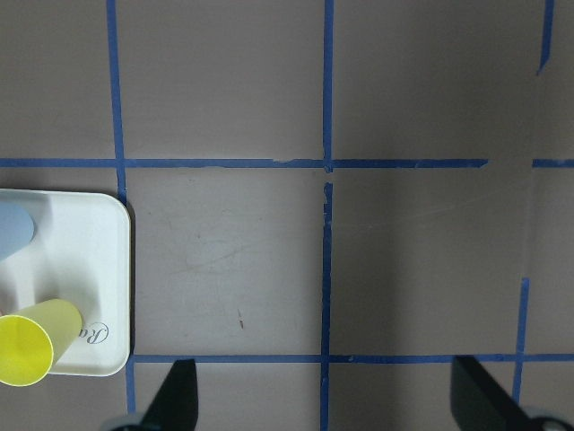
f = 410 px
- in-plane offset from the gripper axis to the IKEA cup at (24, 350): left: 31.1 centimetres, down: 12.5 centimetres
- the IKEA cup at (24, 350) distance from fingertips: 44.6 centimetres
